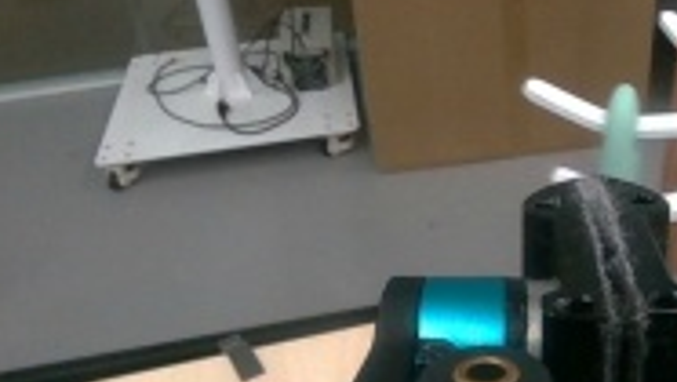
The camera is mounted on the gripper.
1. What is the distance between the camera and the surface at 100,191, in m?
Approximately 2.21 m.
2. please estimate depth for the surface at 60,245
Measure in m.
Roughly 2.03 m.
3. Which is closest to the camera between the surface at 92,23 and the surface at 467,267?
The closer one is the surface at 467,267.
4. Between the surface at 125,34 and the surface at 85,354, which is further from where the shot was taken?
The surface at 125,34 is farther.
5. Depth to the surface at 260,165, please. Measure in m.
The camera is 2.20 m from the surface at 260,165.
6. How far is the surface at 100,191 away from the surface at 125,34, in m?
I'd say 0.68 m.
